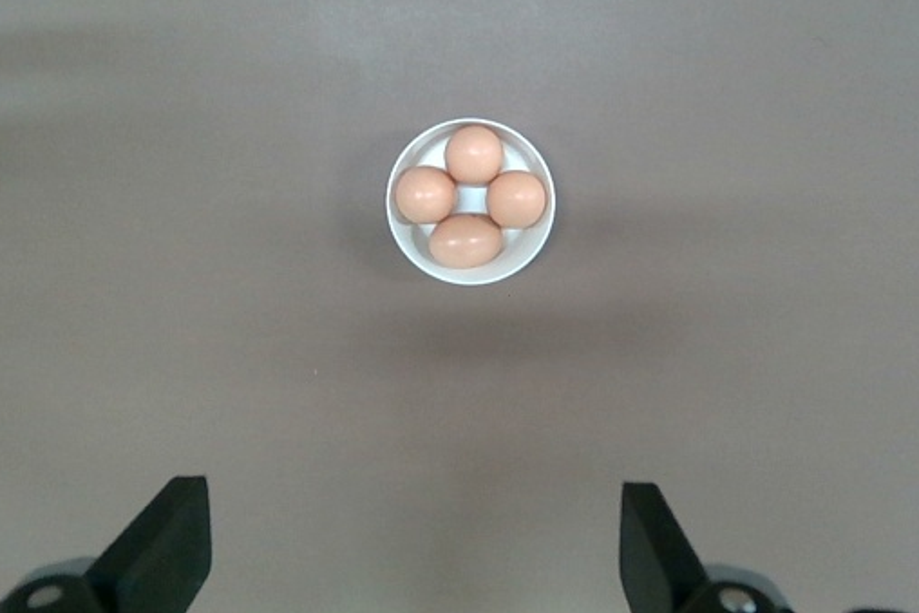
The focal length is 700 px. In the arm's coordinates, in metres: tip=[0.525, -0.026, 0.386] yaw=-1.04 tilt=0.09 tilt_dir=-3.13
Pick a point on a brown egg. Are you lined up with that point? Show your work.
Brown egg: at (465, 243)
Where the gripper would land: (468, 233)
Gap right in the picture: about -0.002 m
Gap up in the picture: about -0.007 m
Picture right, in the arm's axes = (cos(yaw), sin(yaw)) = (cos(-1.04), sin(-1.04)) = (0.506, -0.862)
Picture up, in the arm's axes = (-sin(yaw), cos(yaw)) = (0.862, 0.506)
Move = gap right * picture right + gap up * picture up = -0.002 * (0.506, -0.862) + (-0.007) * (0.862, 0.506) = (-0.007, -0.002) m
New position = tip + move = (0.525, -0.026) + (-0.007, -0.002) = (0.518, -0.028) m
Distance to move = sqrt((-0.007)^2 + (-0.002)^2) = 0.007 m
Lined up (within 0.02 m)? 0.007 < 0.02, so yes
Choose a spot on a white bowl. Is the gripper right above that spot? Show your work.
White bowl: at (424, 152)
Where the gripper would land: (468, 233)
Gap right in the picture: about -0.033 m
Gap up in the picture: about 0.056 m
Picture right, in the arm's axes = (cos(yaw), sin(yaw)) = (cos(-1.04), sin(-1.04)) = (0.506, -0.862)
Picture up, in the arm's axes = (-sin(yaw), cos(yaw)) = (0.862, 0.506)
Move = gap right * picture right + gap up * picture up = -0.033 * (0.506, -0.862) + 0.056 * (0.862, 0.506) = (0.032, 0.057) m
New position = tip + move = (0.525, -0.026) + (0.032, 0.057) = (0.557, 0.031) m
Distance to move = sqrt(0.032^2 + 0.057^2) = 0.065 m
Lined up (within 0.02 m)? 0.065 >= 0.02, so no
